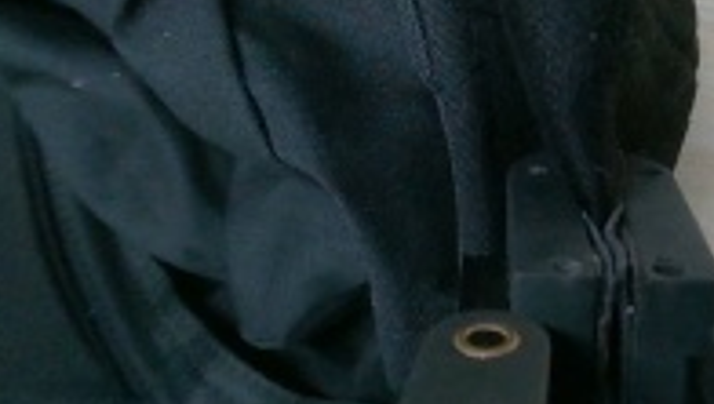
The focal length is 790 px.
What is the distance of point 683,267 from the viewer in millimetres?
75

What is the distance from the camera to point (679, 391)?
76 mm

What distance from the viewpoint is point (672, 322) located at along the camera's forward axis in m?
0.074

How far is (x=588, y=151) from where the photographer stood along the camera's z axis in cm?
9.3

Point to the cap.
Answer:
[289, 56]

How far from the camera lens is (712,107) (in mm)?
177

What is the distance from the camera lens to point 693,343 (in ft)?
0.242

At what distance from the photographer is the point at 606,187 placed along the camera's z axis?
3.60 inches
